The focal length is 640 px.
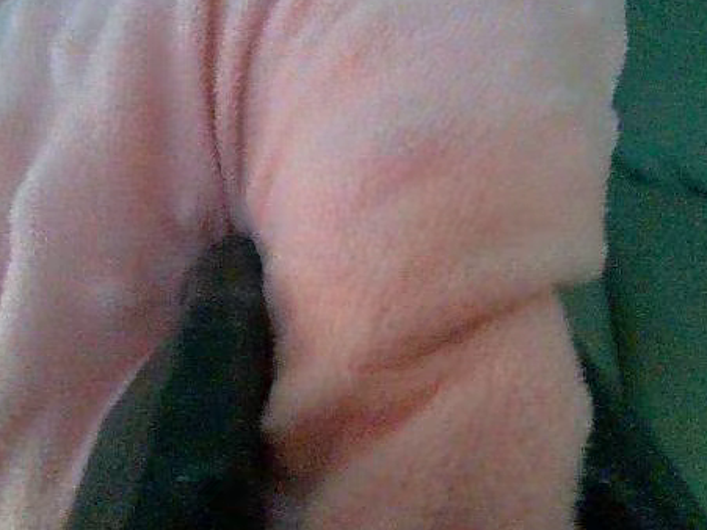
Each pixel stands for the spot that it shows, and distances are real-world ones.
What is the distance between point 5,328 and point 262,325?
40 millimetres

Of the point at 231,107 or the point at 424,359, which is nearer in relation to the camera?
the point at 424,359

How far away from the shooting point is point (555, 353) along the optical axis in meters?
0.062

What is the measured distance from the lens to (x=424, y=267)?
6.2 cm

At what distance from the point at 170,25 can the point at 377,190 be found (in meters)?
0.054

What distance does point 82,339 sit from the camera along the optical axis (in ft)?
0.286

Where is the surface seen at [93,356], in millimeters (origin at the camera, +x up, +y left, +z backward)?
(-13, 37, -88)

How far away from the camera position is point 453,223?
0.209ft

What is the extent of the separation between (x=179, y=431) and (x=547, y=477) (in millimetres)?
34

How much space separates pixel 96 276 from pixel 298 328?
39 millimetres

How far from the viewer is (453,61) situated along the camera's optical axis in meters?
0.071

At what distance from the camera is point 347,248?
66 mm

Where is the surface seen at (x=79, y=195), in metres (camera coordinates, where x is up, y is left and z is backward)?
(0.010, 0.041, -0.091)

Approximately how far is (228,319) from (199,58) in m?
0.047

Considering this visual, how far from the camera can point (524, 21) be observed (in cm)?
7.4

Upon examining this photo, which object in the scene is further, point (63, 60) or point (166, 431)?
point (63, 60)

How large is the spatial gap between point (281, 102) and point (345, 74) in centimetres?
1.2

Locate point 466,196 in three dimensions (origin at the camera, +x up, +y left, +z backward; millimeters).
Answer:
(7, -11, -65)

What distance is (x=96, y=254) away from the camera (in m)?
0.091

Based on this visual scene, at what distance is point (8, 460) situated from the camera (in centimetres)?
8.0

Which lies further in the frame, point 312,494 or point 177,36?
point 177,36
